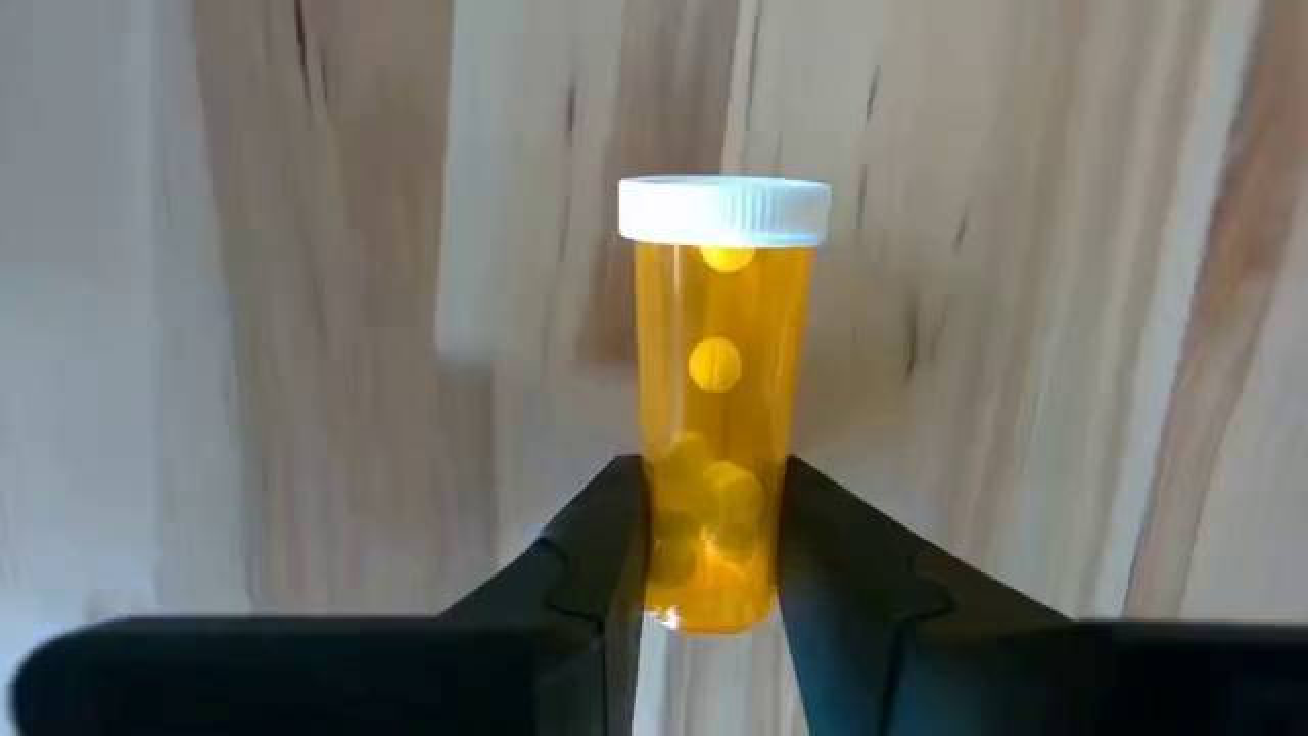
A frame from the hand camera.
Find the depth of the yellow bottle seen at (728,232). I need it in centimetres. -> 8.2 cm
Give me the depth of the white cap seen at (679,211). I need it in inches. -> 3.2 in
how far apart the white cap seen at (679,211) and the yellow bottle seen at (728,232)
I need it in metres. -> 0.007 m
